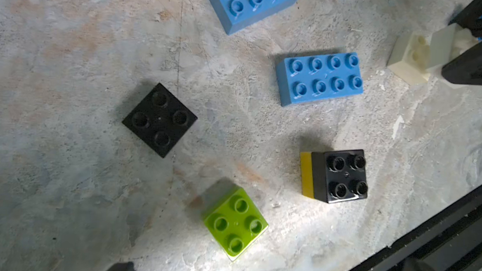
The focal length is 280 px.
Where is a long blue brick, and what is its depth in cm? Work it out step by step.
Location: (318, 77)
Edges: (278, 83), (359, 70)
Size in pixels = √((359 - 278)² + (83 - 70)²) = 82 px
Physical size ≈ 6.7 cm
Depth = focal length × physical size / size in pixels = 280 × 6.7 / 82 = 22.9 cm
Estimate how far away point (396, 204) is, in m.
0.242
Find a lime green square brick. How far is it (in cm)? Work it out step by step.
Location: (235, 223)
Edges: (218, 205), (253, 240)
Size in pixels = √((253 - 218)² + (240 - 205)²) = 49 px
Physical size ≈ 3.2 cm
Depth = focal length × physical size / size in pixels = 280 × 3.2 / 49 = 18.3 cm
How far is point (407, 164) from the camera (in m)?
0.250
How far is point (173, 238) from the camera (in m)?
0.183
